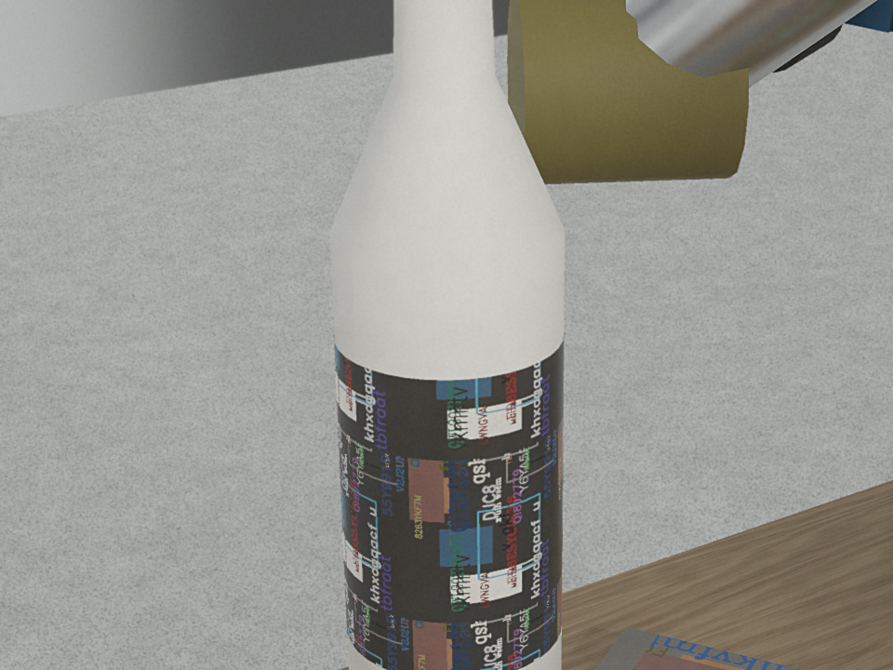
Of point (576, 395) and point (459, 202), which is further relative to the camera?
point (576, 395)

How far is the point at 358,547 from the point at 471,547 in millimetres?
42

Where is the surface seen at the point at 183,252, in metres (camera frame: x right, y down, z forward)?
(-0.539, -0.169, 3.766)

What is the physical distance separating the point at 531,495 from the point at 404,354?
68mm

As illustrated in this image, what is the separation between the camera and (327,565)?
2.555 metres

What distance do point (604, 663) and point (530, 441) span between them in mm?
125

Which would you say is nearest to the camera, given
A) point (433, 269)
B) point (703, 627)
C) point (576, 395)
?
point (433, 269)

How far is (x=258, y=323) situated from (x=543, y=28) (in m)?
2.706

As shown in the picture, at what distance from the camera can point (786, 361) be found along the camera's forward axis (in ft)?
10.467

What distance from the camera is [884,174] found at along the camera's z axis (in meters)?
4.175

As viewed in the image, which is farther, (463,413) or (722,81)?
(722,81)

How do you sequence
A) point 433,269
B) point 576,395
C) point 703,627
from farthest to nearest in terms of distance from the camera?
1. point 576,395
2. point 703,627
3. point 433,269

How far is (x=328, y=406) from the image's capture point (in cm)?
305.0

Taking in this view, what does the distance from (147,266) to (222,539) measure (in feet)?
3.870

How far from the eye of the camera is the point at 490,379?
575mm

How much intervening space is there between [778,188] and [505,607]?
3.583 metres

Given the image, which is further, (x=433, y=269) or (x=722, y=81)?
(x=722, y=81)

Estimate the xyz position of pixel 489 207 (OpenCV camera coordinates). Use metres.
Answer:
(0.013, -0.039, 0.562)

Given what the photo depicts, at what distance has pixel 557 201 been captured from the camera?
4034 millimetres

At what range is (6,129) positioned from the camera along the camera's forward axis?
4.647 metres

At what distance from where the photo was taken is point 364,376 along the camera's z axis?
58.4cm

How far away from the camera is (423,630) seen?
608 mm

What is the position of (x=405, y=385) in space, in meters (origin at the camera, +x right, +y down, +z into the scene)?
(-0.013, 0.016, 0.576)
